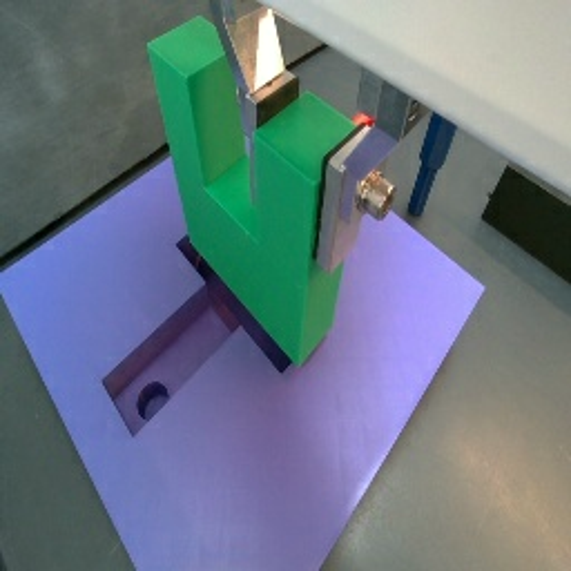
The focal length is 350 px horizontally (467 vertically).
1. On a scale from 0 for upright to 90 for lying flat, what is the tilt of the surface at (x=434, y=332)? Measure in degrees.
89
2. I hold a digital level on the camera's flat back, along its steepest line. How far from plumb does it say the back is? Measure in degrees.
52
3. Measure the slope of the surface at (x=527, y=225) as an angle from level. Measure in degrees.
88
